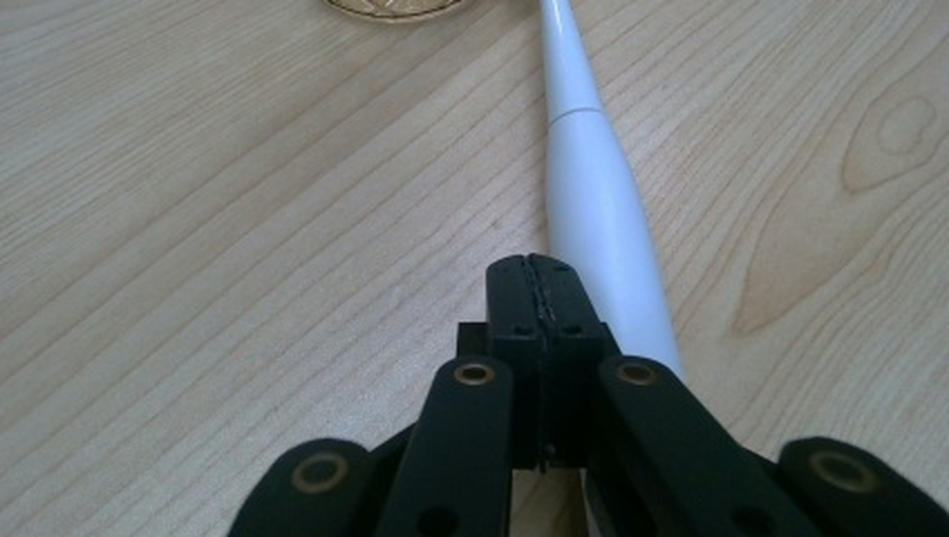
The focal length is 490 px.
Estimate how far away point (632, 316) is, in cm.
9.8
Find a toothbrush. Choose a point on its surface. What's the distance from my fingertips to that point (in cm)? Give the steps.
Where the fingertips would meet: pixel (518, 277), depth ≈ 11.2 cm
Toothbrush: pixel (598, 227), depth ≈ 11.3 cm
Ahead = object depth − fingertip depth = 11.3 − 11.2 = 0.1 cm
Right of the fingertips ≈ 1.9 cm
Down from the fingertips ≈ -1.2 cm
Straight-line distance = √(ahead² + right² + down²) = √(0.1² + 1.9² + (-1.2)²) = 2.2 cm
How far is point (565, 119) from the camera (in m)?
0.126
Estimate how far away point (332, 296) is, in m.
0.128
